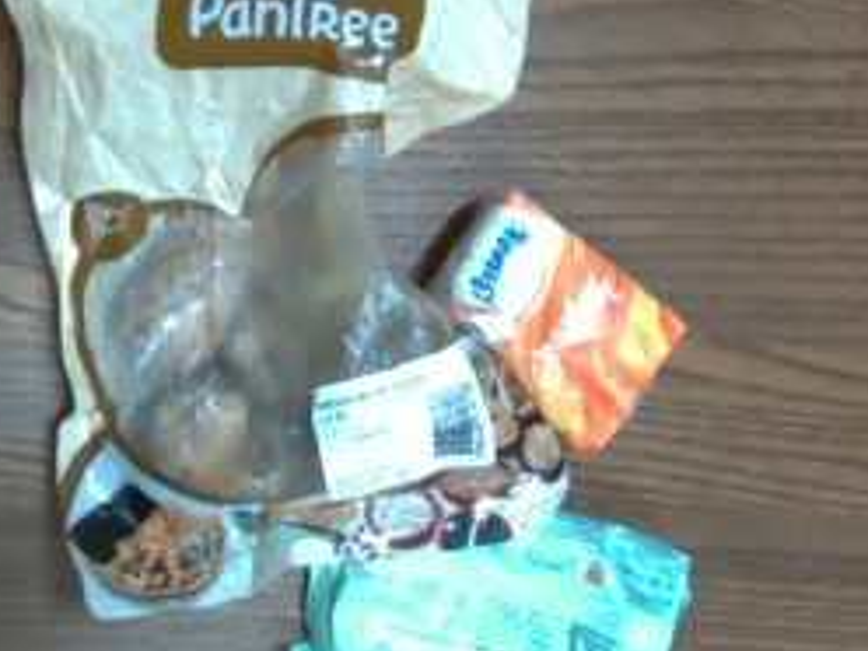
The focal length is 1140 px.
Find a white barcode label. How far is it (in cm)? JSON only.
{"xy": [400, 421], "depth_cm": 30.8}
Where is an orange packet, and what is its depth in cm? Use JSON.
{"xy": [579, 330], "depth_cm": 35.0}
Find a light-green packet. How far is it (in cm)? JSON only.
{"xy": [526, 628], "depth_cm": 34.4}
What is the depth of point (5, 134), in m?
0.335
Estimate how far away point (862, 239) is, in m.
0.410
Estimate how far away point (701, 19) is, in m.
0.395
